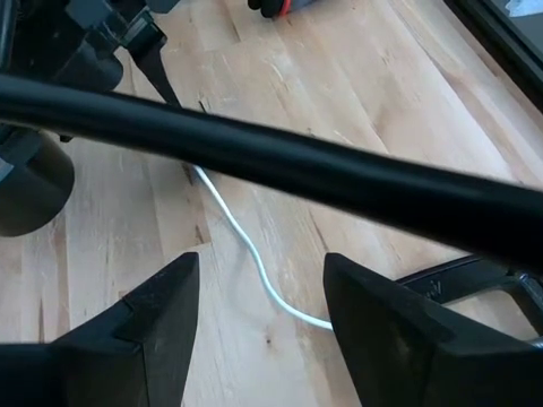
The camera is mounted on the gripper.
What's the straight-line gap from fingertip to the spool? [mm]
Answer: Distance from the claw tips to the spool is estimated at 270 millimetres.
